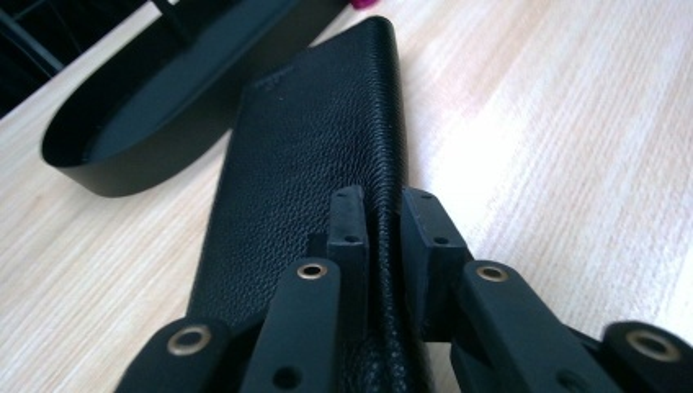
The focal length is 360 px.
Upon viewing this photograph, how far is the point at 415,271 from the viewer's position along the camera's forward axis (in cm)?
8.1

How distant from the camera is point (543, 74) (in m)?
0.16

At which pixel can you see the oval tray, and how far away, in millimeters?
(164,105), 280 millimeters

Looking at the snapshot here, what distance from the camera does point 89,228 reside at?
0.721ft

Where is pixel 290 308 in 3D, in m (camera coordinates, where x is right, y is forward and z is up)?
(-0.010, 0.062, -0.019)

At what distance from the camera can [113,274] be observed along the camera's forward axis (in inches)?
7.39

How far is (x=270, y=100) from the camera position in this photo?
0.19m

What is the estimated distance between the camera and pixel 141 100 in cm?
29.7

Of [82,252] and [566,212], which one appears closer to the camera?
[566,212]

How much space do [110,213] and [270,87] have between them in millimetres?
129

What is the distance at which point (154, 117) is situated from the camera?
275 mm

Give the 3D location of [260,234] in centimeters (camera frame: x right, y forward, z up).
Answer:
(-3.2, 13.1, -1.4)

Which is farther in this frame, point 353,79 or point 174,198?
point 174,198

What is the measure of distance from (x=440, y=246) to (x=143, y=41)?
0.33 metres

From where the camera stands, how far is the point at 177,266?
0.573 feet

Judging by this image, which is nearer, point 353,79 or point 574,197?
point 574,197

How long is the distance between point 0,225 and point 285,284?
1.027ft

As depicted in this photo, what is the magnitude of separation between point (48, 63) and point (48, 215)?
1.38 meters
